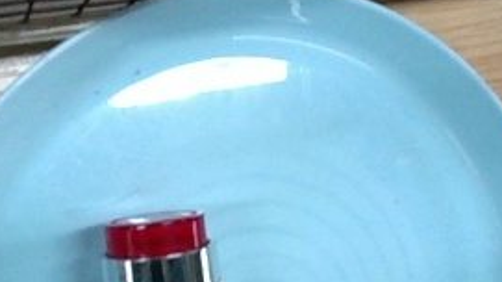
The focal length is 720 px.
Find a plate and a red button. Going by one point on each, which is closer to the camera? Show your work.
Plate: at (367, 186), depth ≈ 21.2 cm
Red button: at (171, 232), depth ≈ 17.0 cm
Comparison: 17.0 < 21.2
Closer to the camera: red button
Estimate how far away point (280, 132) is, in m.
0.201
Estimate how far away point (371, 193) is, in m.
0.213
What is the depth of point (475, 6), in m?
0.232
